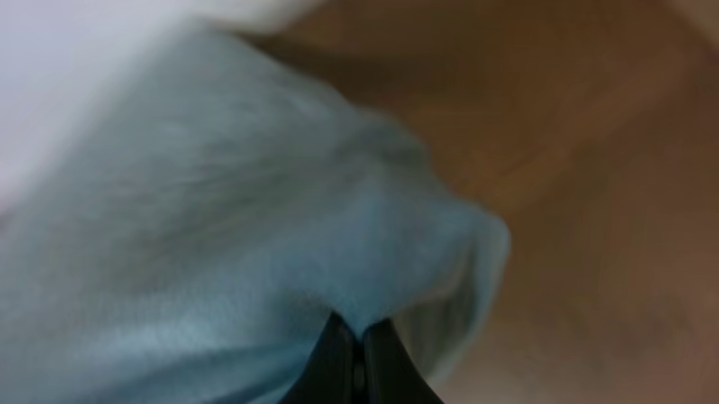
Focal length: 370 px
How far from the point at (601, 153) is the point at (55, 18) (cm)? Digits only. 53.9
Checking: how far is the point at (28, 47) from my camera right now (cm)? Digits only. 35.2
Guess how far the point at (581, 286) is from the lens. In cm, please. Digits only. 34.4
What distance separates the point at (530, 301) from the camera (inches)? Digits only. 13.8
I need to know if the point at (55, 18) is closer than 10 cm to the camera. no
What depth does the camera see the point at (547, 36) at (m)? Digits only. 0.380
